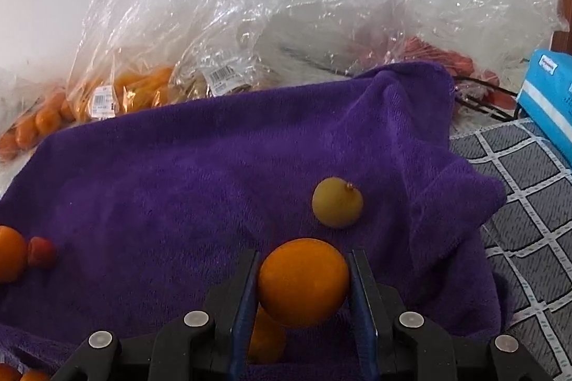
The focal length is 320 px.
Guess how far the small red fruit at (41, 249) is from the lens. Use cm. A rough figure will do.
It's 16 centimetres away.

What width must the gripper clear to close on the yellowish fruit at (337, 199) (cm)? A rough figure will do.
It measures about 3 centimetres.

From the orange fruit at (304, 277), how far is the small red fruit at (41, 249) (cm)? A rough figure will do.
roughly 19 centimetres

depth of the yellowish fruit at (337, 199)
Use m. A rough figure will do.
0.17 metres.

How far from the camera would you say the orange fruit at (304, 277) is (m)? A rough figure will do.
About 0.10 metres.

